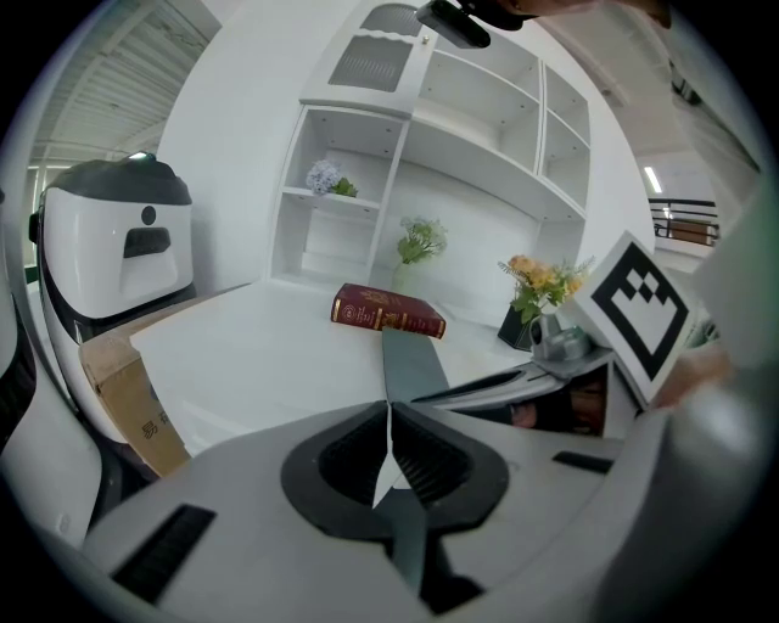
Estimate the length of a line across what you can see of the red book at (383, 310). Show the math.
Real span ≈ 21.6 cm
Edge pixels: (334, 301), (444, 321)
Apparent span = √((444 − 334)² + (321 − 301)²) = 112 px
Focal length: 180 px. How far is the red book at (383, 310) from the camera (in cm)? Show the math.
Depth = focal length × real span / apparent span = 180 × 21.6 / 112 = 34.7 cm
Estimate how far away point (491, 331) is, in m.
0.548
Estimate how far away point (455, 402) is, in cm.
10.0
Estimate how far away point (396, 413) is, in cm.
9.5
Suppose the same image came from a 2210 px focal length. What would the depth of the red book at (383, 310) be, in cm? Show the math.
Depth = focal length × real span / apparent span = 2210 × 21.6 / 112 = 426.2 cm
